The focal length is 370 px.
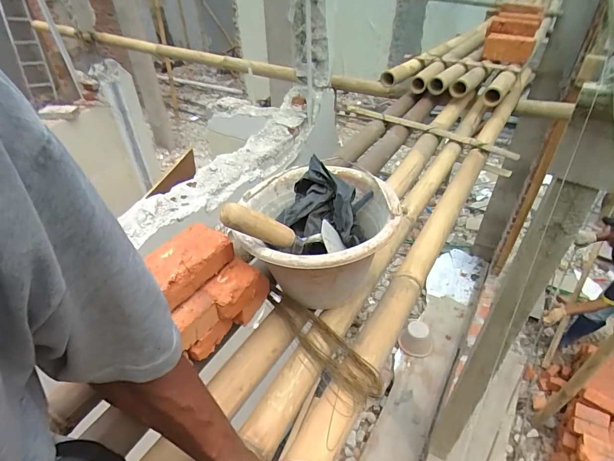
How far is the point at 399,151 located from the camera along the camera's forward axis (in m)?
1.146

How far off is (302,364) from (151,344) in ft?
1.022

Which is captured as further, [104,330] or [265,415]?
[265,415]

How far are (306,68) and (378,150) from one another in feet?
2.009

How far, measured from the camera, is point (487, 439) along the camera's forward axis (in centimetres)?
219.6

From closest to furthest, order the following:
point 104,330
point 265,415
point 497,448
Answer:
point 104,330 < point 265,415 < point 497,448

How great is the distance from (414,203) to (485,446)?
2.038 m

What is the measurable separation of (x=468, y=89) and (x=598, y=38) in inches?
48.56

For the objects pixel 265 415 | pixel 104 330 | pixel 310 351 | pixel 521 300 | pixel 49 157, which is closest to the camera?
pixel 49 157

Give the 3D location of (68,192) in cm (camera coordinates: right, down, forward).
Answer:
(-12.8, -2.0, 19.9)

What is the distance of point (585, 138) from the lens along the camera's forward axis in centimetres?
83.2

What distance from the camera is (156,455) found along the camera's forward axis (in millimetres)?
453

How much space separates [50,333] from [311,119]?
147.9 cm

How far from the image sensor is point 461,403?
1.835 metres

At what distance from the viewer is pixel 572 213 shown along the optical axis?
1001 mm

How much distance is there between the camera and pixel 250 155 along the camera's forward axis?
1.365 meters

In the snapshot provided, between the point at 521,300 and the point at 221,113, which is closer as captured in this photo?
the point at 521,300

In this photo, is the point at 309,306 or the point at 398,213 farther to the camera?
the point at 309,306

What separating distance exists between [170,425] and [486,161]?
39.78 inches

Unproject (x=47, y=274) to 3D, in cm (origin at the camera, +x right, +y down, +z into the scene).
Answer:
(-13.1, 2.2, 18.8)

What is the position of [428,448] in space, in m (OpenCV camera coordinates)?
(0.732, 1.311, 2.233)

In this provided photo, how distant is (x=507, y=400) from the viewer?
2.354 metres

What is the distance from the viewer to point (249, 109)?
1.844m
